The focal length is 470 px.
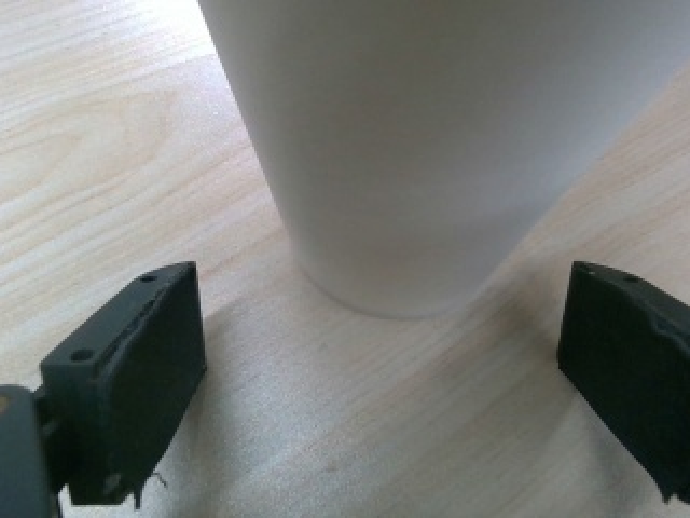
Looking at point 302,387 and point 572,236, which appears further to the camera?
point 572,236

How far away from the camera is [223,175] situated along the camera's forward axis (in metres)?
0.126

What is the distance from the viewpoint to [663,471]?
6.6cm

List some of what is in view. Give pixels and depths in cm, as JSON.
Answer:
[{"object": "white paper cup", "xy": [419, 139], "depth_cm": 4.5}]

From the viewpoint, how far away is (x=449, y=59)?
36 millimetres

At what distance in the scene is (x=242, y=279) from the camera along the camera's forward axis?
0.365 ft

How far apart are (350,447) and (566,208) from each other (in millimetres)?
82

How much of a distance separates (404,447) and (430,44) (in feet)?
0.263

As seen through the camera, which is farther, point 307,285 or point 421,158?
point 307,285

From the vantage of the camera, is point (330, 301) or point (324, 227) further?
point (330, 301)

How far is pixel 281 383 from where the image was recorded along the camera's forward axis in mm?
99

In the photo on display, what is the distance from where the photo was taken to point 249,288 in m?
0.110

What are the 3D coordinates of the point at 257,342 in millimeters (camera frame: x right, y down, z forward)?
(-20, 19, 104)

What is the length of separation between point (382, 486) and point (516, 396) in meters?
0.034

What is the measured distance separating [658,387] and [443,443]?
4.1 cm

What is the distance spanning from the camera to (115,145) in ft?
0.427

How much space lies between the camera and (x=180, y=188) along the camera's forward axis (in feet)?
0.405

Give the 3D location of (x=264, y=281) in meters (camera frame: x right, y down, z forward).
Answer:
(-0.019, 0.005, 0.111)
